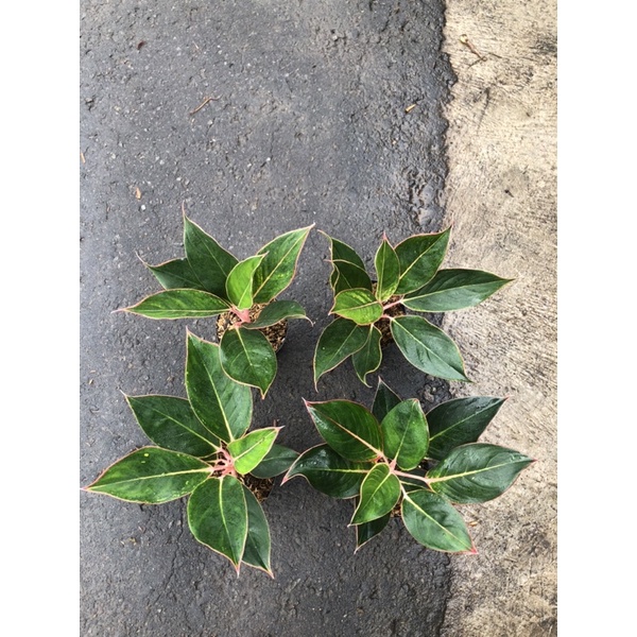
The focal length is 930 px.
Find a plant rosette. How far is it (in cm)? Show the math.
Position in the image: (409, 465)
Edge pixels: (300, 454), (515, 478)
Size in pixels = sqrt((515 - 300)**2 + (478 - 454)**2) = 216 px
Real size ~ 27.3 cm
Depth = focal length * real size / size in pixels = 930 * 27.3 / 216 = 117.5 cm
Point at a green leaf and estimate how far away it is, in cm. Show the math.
Position in the image: (152, 476)
Edge pixels: (86, 487), (209, 469)
Size in pixels = sqrt((209 - 86)**2 + (487 - 469)**2) = 124 px
Real size ~ 15.3 cm
Depth = focal length * real size / size in pixels = 930 * 15.3 / 124 = 114.8 cm
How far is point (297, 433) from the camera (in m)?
1.420
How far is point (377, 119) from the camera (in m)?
1.465
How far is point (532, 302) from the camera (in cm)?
145.0
